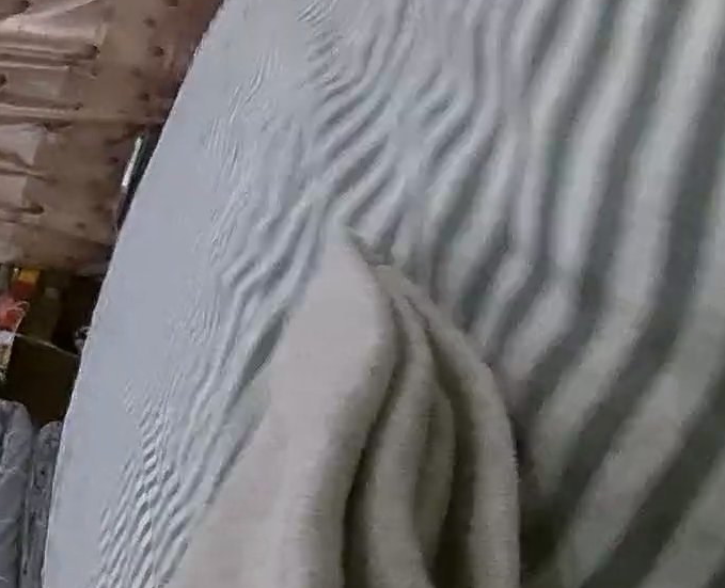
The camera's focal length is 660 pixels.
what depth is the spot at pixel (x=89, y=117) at About 10.4 feet.
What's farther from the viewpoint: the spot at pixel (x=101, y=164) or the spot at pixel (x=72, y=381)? The spot at pixel (x=101, y=164) is farther.
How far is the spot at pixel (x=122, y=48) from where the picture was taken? Approximately 10.1 feet.
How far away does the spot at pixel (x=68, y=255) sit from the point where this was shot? Somewhere near 11.1 feet.
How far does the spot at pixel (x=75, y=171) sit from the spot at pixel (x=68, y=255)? Around 1.6 feet.
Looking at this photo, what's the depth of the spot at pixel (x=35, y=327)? Depth: 9.7 feet.
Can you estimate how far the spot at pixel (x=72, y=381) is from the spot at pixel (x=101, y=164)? Best guess: 4.0 feet.
